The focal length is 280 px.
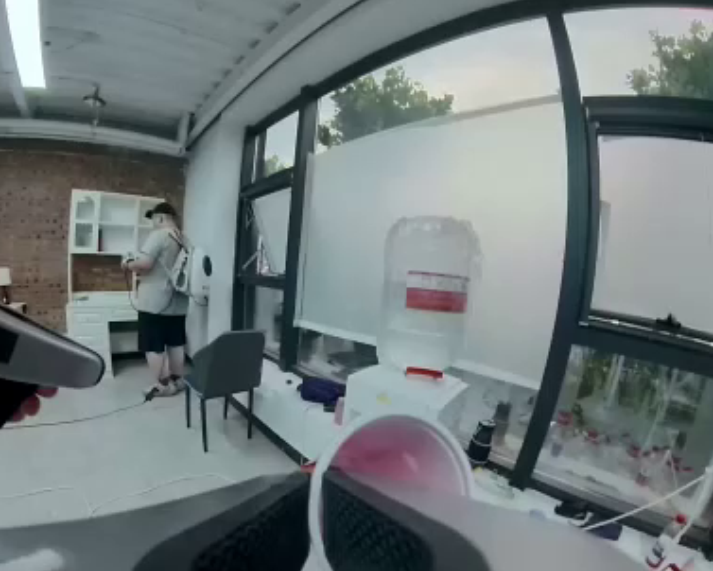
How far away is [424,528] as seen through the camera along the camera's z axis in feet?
0.19

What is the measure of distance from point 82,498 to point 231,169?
2.80 metres

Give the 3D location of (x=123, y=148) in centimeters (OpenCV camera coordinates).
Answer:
(-244.5, -160.3, 241.3)

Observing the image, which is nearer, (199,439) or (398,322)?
(398,322)

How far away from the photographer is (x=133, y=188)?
8.344 feet

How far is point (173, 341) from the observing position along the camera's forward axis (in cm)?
223.1

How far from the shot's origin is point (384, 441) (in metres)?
0.11

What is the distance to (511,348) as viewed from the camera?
3.732 ft

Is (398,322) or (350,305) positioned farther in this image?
(350,305)

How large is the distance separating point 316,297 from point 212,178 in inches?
64.57

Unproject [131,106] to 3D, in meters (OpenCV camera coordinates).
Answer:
(-2.107, -1.862, 2.113)

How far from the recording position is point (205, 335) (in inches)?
99.01

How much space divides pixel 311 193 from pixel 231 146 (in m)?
1.22

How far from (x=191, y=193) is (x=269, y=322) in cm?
176.7

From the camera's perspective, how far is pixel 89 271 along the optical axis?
88.77 inches

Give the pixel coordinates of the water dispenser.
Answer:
(415, 384)

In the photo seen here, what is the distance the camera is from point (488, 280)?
1225 mm

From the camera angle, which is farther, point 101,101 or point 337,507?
point 101,101
